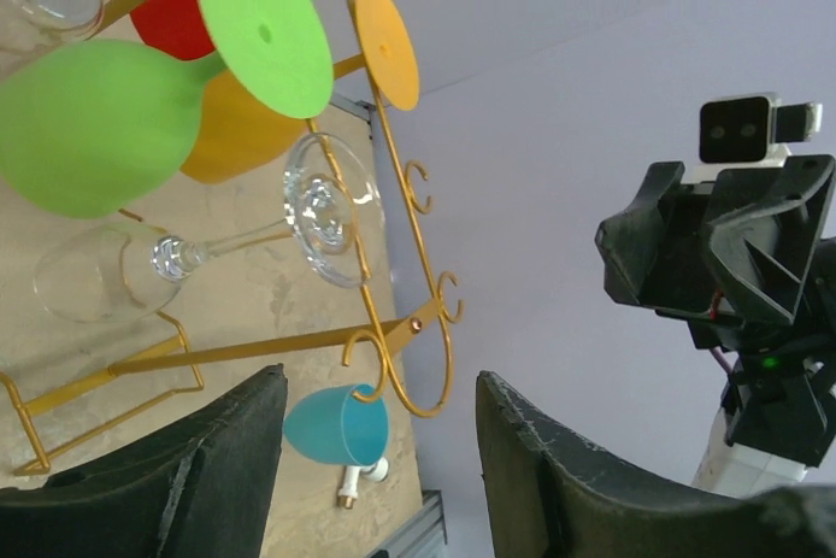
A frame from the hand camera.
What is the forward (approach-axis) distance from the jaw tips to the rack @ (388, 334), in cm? Around 8.4 cm
